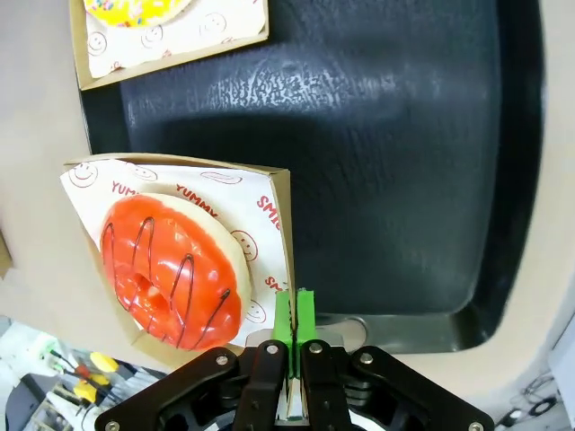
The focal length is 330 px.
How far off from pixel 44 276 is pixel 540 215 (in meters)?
0.51

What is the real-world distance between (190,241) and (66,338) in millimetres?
423

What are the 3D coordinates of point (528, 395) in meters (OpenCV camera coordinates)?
(1.512, 1.089, 1.430)

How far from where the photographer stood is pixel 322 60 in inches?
6.72

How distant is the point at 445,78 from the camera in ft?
0.53

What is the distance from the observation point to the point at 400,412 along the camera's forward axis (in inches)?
3.18

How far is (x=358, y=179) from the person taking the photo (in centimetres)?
19.8

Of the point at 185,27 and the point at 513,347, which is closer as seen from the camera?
the point at 185,27

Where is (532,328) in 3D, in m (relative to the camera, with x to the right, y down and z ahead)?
(0.221, 0.096, 0.225)

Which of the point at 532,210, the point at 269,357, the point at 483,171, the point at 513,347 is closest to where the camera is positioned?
the point at 269,357

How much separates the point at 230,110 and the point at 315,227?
0.311 feet

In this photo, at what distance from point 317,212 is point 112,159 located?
13.0 cm

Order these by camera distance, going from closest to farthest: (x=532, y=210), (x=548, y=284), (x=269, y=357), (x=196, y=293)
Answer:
(x=269, y=357)
(x=196, y=293)
(x=532, y=210)
(x=548, y=284)

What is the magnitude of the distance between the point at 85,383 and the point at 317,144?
2.807ft

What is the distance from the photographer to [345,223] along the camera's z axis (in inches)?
8.39

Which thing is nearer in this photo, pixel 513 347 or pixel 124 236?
pixel 124 236

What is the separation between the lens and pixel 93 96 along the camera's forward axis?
7.26 inches

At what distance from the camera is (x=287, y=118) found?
190 millimetres

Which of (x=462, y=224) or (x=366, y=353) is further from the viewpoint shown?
(x=462, y=224)

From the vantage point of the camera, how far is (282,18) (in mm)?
163

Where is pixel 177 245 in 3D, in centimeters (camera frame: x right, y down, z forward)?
(-4.5, 0.9, 12.6)

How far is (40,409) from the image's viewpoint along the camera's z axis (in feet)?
7.32

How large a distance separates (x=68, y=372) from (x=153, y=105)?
2.667ft
